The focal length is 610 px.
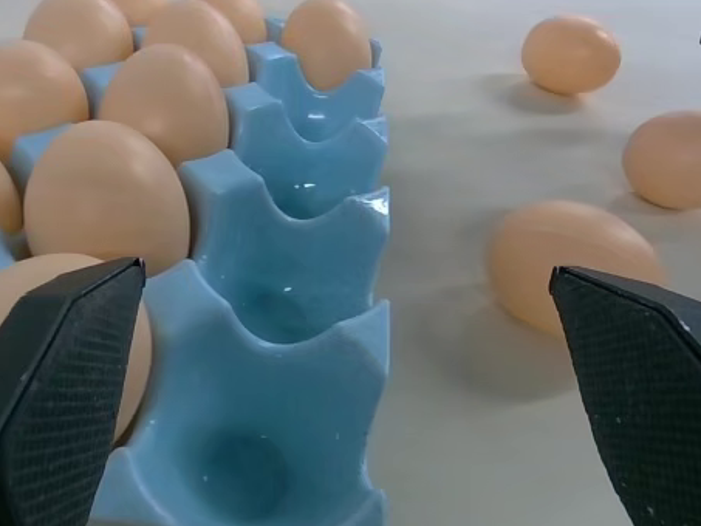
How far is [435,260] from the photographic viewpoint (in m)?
0.21

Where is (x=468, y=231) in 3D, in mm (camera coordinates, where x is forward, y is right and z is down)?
(222, 42, -12)

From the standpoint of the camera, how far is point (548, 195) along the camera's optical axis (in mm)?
251

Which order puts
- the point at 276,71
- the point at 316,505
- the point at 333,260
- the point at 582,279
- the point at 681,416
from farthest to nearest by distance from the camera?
the point at 276,71 → the point at 333,260 → the point at 316,505 → the point at 582,279 → the point at 681,416

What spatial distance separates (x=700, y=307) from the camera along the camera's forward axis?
7.8 cm

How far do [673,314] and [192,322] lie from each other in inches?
3.41

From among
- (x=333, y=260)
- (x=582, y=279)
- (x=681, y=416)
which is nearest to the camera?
(x=681, y=416)

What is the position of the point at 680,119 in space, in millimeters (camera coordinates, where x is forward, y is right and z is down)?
(245, 129, -57)

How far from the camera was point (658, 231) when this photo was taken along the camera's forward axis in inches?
9.68

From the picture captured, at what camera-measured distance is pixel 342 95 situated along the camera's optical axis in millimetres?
231

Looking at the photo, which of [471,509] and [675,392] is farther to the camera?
[471,509]

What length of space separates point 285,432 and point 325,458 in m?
0.01

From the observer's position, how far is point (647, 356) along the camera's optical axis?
0.08 meters

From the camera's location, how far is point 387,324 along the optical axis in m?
0.13

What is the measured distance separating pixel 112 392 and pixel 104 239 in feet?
0.19

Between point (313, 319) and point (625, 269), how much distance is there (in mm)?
87

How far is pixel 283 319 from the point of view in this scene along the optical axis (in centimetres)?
16.2

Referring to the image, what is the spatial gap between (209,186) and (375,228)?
0.146ft

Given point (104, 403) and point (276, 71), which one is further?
point (276, 71)

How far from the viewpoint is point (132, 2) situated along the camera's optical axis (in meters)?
0.24

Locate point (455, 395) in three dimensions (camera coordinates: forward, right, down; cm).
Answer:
(16.5, 2.7, 3.5)

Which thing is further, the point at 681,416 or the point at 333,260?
the point at 333,260
